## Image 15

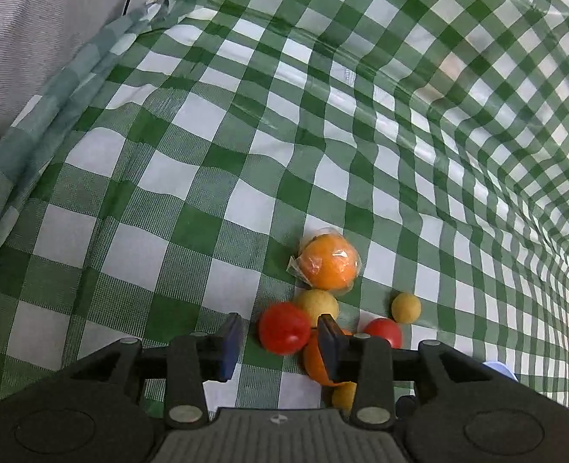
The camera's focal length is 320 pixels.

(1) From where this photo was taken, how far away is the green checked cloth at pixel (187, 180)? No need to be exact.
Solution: About 20 cm from the camera.
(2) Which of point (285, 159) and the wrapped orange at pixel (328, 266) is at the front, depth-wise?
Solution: The nearer one is the wrapped orange at pixel (328, 266).
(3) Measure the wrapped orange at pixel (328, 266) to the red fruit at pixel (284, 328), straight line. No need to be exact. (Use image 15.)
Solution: I get 5 cm.
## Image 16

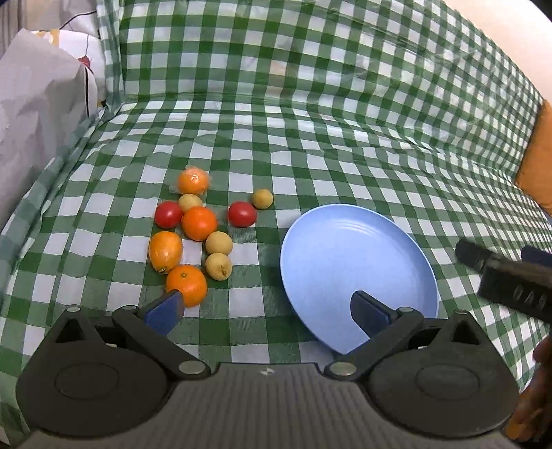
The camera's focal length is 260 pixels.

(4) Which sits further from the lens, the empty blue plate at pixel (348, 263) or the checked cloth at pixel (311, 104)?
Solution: The checked cloth is further.
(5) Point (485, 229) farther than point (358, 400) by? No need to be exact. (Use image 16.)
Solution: The gap is 36 cm.
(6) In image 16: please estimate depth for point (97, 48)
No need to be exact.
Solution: 32 cm from the camera.
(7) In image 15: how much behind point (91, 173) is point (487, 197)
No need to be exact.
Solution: Around 23 cm deeper.
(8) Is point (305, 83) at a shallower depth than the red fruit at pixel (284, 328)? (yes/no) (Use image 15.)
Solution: no
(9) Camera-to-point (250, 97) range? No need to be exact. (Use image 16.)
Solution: About 50 cm.
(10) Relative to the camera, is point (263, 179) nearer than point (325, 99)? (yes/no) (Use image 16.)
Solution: yes
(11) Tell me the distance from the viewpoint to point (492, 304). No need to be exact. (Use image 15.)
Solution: 32 cm from the camera.
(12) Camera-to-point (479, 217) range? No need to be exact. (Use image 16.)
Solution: I'd say 42 cm.
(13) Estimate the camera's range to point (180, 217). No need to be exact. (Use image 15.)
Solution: Somewhere near 19 cm.
